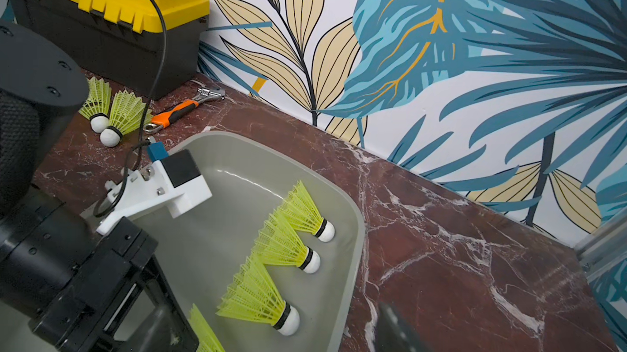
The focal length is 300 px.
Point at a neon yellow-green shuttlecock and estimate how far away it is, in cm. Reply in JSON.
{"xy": [280, 249], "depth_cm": 33.2}
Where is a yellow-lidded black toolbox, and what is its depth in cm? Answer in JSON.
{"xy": [74, 1], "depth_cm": 49.1}
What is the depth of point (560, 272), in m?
0.462
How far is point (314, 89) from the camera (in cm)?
62.3
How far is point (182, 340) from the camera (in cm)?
21.7
